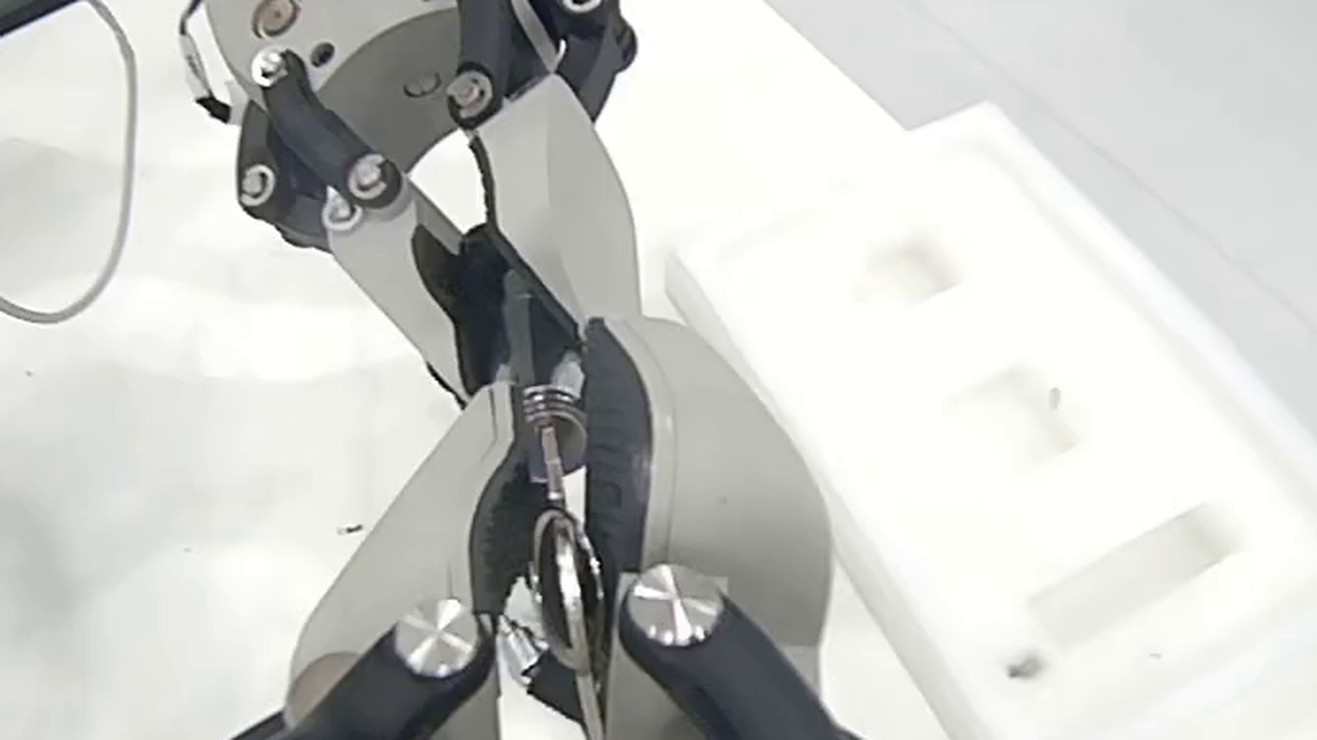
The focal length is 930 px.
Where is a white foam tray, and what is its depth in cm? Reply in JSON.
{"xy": [1085, 525], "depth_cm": 39.9}
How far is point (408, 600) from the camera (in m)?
0.097
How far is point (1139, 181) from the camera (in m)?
1.275
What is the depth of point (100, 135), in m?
0.600
